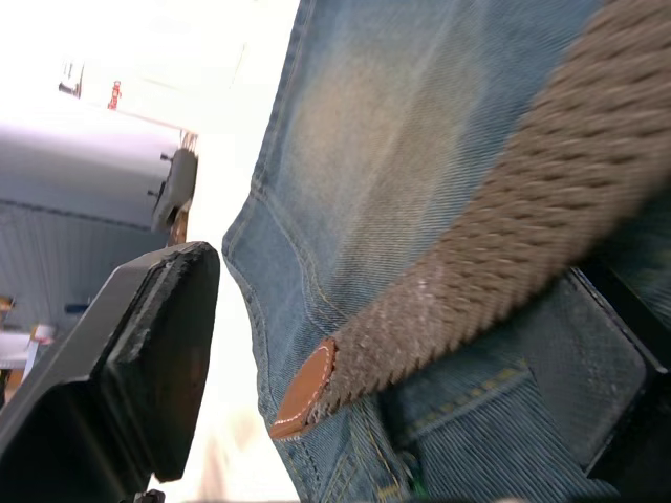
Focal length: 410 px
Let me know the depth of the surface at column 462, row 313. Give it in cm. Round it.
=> 9 centimetres
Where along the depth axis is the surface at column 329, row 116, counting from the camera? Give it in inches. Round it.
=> 9 inches
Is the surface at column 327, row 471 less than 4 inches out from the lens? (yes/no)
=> No
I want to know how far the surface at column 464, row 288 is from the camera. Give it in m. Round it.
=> 0.09 metres
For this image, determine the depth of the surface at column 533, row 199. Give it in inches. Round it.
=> 3 inches
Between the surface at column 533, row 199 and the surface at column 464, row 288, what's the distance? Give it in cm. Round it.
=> 2 centimetres
